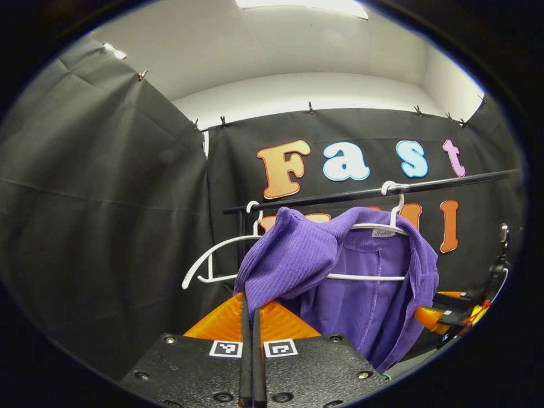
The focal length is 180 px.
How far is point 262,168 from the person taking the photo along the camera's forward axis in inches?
34.94

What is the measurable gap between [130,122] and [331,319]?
0.787m

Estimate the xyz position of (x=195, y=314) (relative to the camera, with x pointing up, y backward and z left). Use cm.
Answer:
(-53.9, -58.9, 31.3)

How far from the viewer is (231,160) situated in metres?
0.945

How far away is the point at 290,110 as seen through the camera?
979 millimetres

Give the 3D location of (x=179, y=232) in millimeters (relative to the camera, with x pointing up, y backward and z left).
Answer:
(-124, -629, 357)

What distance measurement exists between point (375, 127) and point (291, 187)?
64.4cm

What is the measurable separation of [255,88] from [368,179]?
1774 millimetres

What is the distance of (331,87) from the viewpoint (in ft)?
5.157

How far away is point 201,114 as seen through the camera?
1704mm

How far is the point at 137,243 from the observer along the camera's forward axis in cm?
42.4

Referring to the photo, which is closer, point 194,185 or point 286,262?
point 286,262

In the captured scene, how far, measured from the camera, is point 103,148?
0.321m

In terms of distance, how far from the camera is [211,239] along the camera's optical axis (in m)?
0.837

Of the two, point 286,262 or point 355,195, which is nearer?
point 286,262

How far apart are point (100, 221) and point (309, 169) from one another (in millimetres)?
842

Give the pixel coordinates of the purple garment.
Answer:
(343,272)

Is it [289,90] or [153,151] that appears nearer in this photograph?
[153,151]
